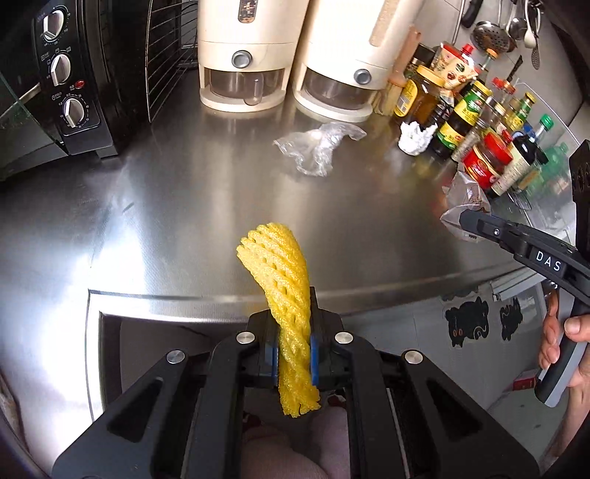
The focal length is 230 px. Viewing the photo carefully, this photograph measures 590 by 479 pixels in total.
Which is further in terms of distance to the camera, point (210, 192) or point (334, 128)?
point (334, 128)

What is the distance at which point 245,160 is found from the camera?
25.6 cm

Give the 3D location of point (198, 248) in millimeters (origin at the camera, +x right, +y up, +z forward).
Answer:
(-88, -10, 193)

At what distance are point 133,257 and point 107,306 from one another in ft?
0.183

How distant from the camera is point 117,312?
148 millimetres

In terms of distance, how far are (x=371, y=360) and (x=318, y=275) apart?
139 mm

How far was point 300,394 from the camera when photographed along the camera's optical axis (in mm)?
71

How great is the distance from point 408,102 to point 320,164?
0.269 metres

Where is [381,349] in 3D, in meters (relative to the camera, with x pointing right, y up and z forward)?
(0.417, -0.540, 0.949)

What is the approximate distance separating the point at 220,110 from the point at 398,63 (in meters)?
0.338

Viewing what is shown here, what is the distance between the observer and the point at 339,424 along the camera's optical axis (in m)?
0.525

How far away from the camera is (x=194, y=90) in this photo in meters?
0.330

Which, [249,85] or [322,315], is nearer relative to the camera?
[322,315]

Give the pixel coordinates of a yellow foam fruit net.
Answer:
(285, 294)

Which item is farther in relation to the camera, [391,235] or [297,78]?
[297,78]

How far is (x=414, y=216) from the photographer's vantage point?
0.875 feet

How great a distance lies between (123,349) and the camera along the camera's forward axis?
0.193 m

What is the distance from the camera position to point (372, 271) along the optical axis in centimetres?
21.5
